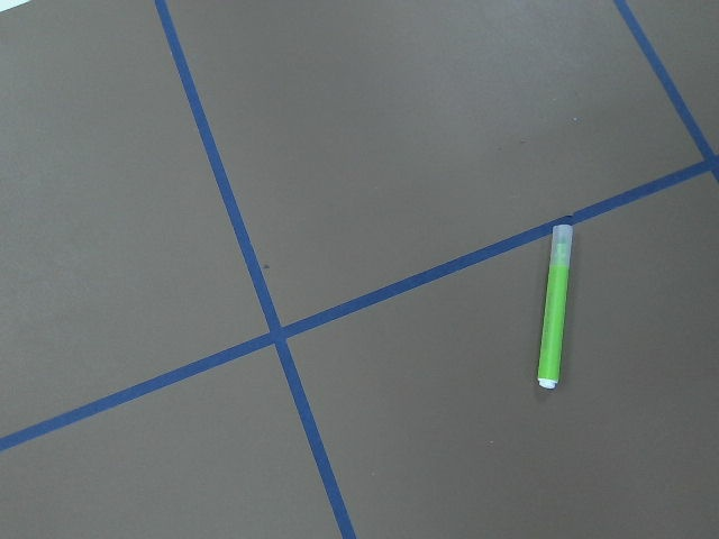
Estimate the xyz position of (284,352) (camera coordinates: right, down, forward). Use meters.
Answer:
(-0.062, 0.067, 0.435)

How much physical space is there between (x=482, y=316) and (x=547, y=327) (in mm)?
52

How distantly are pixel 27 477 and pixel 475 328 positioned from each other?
1.271ft

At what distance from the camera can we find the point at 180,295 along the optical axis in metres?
0.45

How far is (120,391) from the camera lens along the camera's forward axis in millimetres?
434

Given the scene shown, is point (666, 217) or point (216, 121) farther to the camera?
point (216, 121)

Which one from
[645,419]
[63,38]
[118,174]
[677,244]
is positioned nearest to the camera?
[645,419]

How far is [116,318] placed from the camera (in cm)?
44.8

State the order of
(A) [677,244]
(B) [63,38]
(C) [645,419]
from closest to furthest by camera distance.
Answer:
(C) [645,419]
(A) [677,244]
(B) [63,38]

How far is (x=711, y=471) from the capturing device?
40.2 centimetres

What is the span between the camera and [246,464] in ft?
1.37

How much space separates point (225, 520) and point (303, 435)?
0.09 m

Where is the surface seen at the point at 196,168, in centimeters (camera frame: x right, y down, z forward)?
(-14.8, -9.3, 47.2)

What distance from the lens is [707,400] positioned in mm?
412

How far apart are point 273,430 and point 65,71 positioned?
0.39 m

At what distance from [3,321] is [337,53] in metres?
0.38

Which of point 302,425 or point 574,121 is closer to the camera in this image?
point 302,425

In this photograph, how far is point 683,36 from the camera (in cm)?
47.8

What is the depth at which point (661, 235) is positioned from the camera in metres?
0.44

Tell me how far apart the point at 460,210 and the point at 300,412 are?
0.714 ft

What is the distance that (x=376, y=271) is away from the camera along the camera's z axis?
44.6cm

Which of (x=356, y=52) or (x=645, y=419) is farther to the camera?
(x=356, y=52)

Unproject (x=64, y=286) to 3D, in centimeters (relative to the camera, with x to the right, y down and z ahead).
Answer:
(-25.8, 1.3, 45.6)
